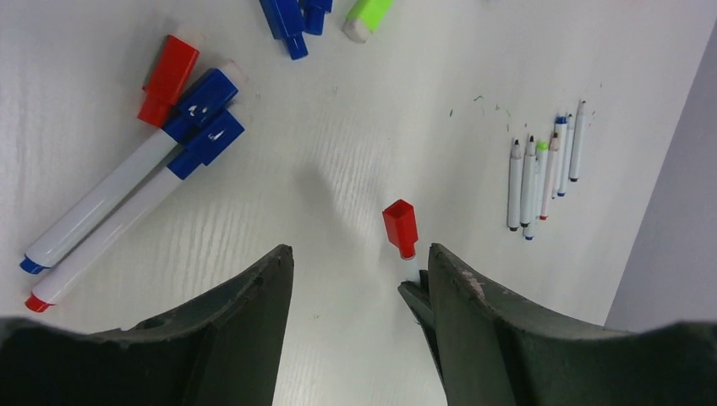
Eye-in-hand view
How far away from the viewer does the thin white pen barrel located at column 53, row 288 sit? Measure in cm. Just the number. 14.3
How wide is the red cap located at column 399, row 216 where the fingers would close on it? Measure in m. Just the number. 0.015
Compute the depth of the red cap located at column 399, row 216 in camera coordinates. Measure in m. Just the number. 0.183
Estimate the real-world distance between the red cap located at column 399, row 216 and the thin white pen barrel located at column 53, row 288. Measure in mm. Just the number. 149
